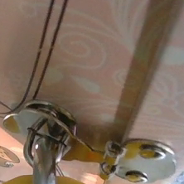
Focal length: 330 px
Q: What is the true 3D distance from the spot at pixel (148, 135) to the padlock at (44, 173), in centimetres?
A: 2.2
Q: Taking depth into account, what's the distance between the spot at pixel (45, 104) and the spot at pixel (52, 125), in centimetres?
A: 0.5
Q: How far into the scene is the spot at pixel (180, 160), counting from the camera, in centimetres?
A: 7.6
